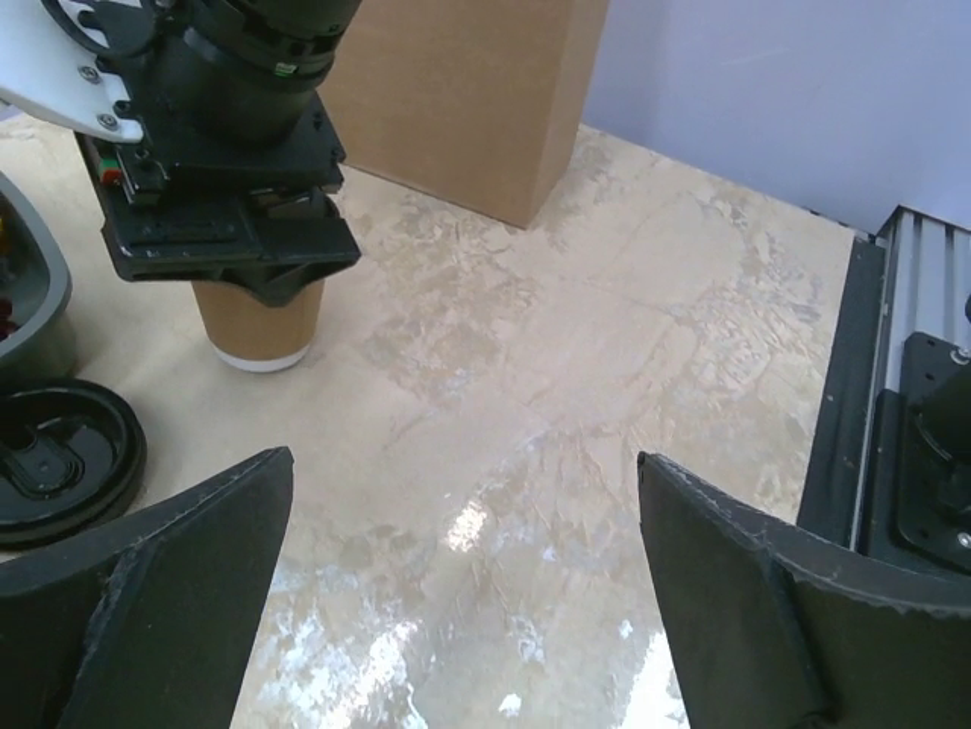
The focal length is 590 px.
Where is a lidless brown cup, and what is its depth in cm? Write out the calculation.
Location: (258, 337)
Opposite edges: (206, 328), (316, 327)
Apparent span = √((316 - 206)² + (328 - 327)²) = 110 px
Physical span ≈ 6.3 cm
Depth = focal length × physical span / apparent span = 590 × 6.3 / 110 = 33.8 cm
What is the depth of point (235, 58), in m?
0.20
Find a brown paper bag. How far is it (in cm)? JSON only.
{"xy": [452, 97], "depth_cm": 44.7}
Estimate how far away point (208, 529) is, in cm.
10.3
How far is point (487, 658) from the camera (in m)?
0.29
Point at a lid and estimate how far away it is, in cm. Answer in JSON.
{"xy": [72, 439], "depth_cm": 31.0}
